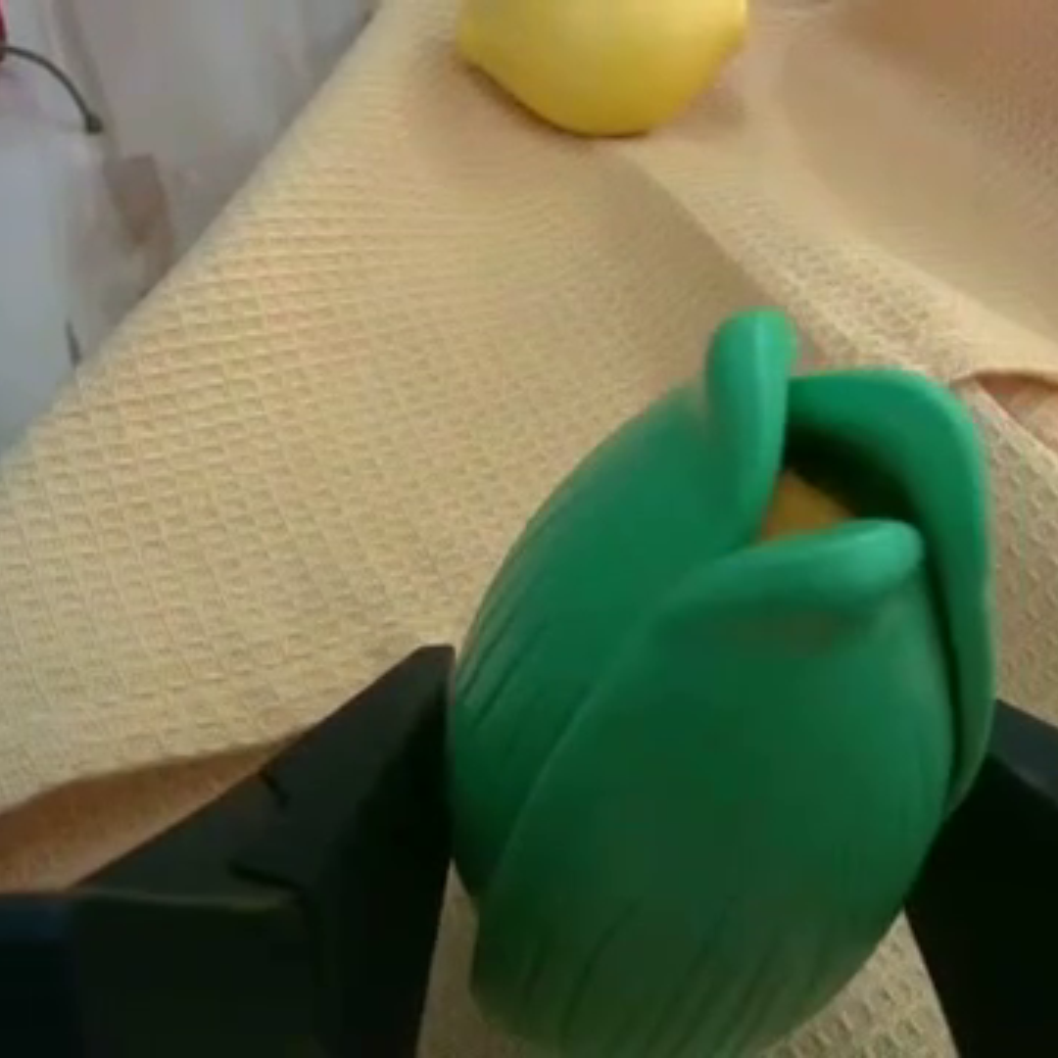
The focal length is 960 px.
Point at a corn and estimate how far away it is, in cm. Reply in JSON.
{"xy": [721, 700], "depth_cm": 6.6}
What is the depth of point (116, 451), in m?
0.142
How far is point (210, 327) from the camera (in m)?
0.157
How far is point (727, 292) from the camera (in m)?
0.175
